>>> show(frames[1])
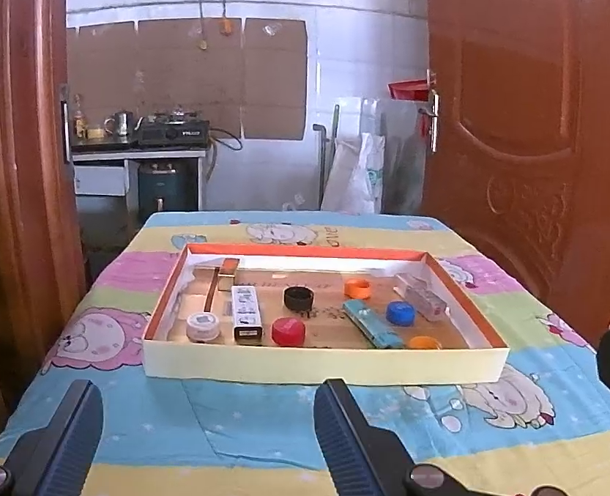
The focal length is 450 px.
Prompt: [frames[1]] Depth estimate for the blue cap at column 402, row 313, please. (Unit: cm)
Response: 43.3 cm

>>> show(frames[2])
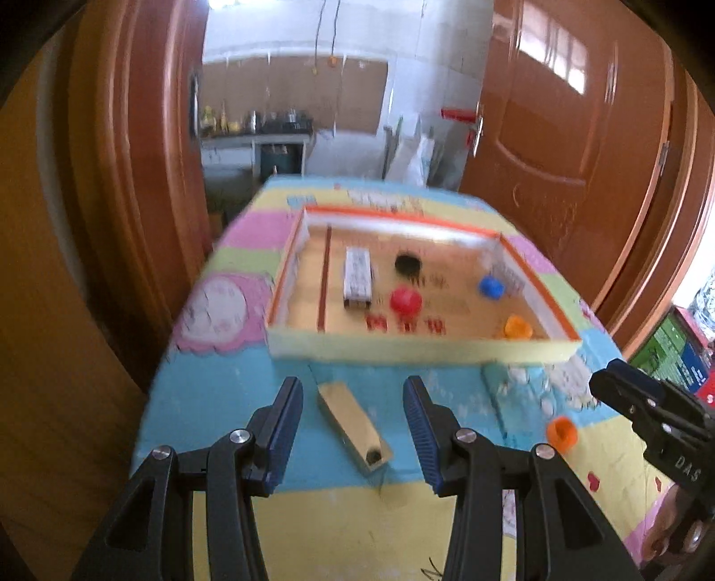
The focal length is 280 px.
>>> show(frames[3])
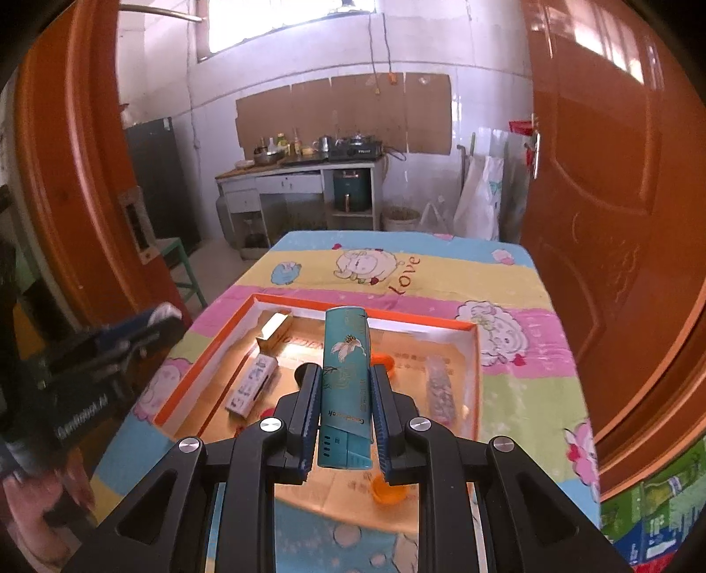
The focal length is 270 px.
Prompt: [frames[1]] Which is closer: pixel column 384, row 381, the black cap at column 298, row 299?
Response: pixel column 384, row 381

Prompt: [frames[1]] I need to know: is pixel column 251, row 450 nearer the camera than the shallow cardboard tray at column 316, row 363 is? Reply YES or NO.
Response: YES

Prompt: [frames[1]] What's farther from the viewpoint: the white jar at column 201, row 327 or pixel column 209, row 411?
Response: the white jar at column 201, row 327

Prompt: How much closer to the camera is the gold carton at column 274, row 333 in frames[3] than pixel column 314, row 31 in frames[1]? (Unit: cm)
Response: 191.5 cm

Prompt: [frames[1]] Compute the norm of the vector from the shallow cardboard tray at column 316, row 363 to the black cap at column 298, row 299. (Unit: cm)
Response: 13.6 cm

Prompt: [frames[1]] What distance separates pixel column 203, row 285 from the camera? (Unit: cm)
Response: 48.2 cm

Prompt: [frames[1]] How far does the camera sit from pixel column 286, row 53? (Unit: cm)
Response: 225.2 cm

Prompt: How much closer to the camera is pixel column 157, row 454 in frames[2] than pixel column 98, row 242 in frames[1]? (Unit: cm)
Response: 200.6 cm

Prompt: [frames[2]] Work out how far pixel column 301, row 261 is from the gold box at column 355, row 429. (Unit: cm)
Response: 19.5 cm

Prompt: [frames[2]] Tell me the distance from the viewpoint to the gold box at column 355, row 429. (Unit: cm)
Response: 14.8 cm

